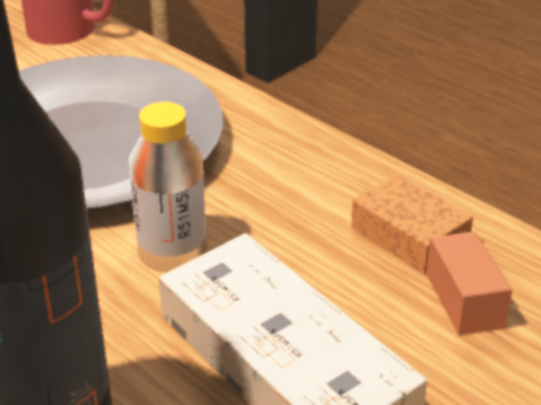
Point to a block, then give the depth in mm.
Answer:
[467, 283], 642 mm

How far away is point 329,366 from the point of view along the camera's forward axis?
583mm

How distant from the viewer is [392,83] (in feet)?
6.96

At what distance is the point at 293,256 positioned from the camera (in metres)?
0.71

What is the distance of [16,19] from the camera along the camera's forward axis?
39.51 inches

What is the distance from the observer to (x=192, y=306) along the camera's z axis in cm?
61.9

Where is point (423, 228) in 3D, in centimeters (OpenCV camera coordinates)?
(10.4, 1.7, 69.7)

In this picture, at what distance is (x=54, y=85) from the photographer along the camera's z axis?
2.868ft

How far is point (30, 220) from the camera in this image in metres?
0.45

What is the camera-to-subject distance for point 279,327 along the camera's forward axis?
1.990 feet
